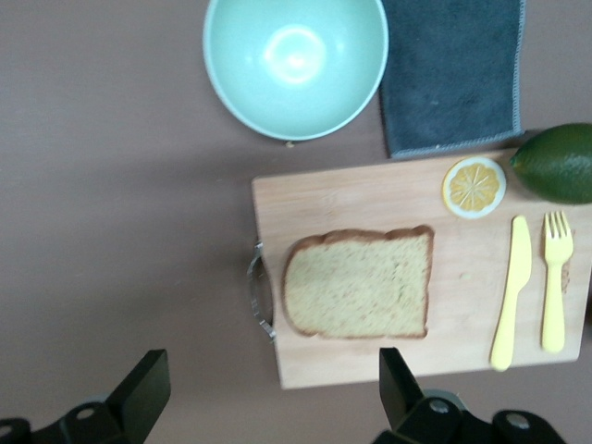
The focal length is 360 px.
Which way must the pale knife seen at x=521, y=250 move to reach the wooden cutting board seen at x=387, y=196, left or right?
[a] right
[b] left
b

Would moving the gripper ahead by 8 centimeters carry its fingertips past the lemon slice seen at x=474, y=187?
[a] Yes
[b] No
b

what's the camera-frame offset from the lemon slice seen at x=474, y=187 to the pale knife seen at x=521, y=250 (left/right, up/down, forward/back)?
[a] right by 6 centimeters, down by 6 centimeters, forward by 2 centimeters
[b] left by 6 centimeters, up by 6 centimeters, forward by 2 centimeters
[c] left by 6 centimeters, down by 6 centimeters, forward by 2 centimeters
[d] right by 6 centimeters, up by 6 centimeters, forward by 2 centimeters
a

